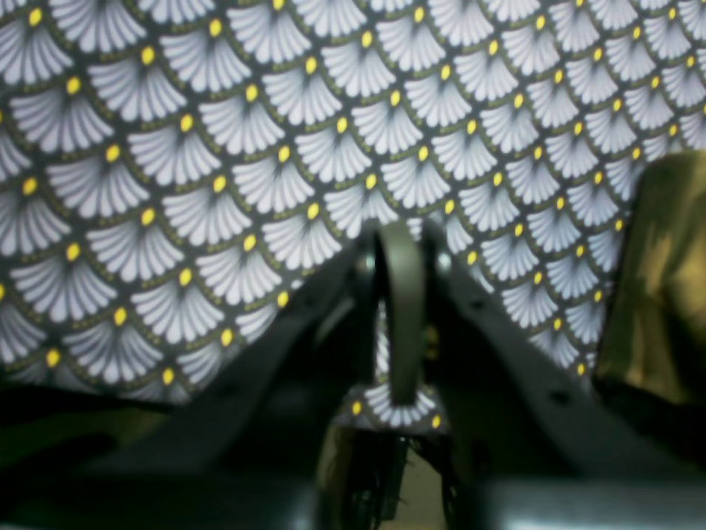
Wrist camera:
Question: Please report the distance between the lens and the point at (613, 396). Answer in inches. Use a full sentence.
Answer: Looking through the camera, the point at (613, 396) is about 7.6 in away.

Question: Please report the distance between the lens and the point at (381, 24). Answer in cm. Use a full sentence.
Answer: The camera is separated from the point at (381, 24) by 17.6 cm.

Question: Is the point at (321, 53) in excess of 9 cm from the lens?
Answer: yes

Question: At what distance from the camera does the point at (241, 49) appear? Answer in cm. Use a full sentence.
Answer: The point at (241, 49) is at a depth of 16.9 cm.

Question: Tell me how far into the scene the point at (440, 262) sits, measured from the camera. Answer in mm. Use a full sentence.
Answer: The point at (440, 262) sits 96 mm from the camera.

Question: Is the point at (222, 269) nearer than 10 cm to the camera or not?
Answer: no

